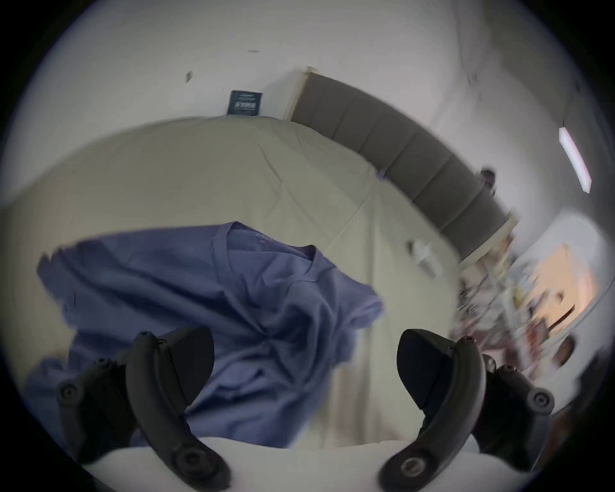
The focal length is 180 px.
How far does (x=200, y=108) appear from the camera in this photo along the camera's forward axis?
0.536 metres

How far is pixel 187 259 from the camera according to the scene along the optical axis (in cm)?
18.9

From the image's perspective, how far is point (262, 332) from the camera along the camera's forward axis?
0.186 m

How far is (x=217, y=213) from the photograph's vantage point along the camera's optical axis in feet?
0.928

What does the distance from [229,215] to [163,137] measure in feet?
1.292

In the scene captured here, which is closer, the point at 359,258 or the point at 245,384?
the point at 245,384

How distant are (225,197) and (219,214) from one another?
0.046 metres

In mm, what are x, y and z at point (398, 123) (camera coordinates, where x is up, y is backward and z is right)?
(484, -548, 356)

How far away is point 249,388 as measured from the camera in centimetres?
14.6

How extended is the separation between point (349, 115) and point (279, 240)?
712 millimetres

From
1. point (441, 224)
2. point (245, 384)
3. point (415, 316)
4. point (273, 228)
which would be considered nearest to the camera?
point (245, 384)

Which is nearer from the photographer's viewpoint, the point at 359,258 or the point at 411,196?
the point at 359,258

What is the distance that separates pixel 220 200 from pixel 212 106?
0.656 m

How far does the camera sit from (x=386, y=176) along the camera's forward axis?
0.668 metres

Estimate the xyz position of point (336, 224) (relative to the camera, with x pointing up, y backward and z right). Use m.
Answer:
(0.049, -0.400, 0.064)

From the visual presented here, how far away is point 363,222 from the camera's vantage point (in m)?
0.455

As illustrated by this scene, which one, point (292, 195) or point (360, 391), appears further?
point (292, 195)

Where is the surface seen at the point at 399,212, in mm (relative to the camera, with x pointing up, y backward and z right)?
(120, -576, 319)

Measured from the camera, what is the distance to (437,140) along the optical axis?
484 mm

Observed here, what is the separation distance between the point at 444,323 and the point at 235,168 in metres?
0.695

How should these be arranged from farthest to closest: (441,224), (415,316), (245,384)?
(441,224) > (415,316) > (245,384)

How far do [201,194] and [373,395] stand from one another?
18.02 inches

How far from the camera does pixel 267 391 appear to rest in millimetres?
150
